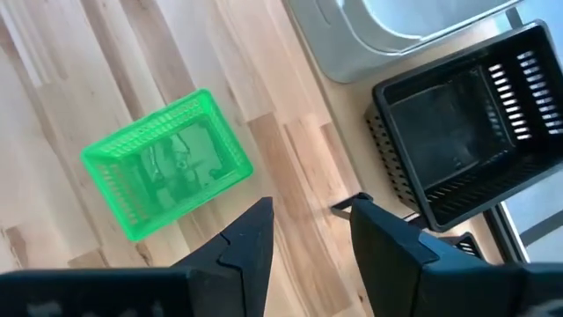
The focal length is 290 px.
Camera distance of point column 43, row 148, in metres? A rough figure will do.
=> That's 0.34 m.
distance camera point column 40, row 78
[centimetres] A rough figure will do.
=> Maybe 35 cm.
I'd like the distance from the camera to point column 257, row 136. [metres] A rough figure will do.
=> Approximately 0.39 m.
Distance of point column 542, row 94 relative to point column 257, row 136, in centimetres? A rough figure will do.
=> 30 cm or so.
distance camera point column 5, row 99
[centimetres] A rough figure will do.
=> Point column 5, row 99 sits about 34 cm away.
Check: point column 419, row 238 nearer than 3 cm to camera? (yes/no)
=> no
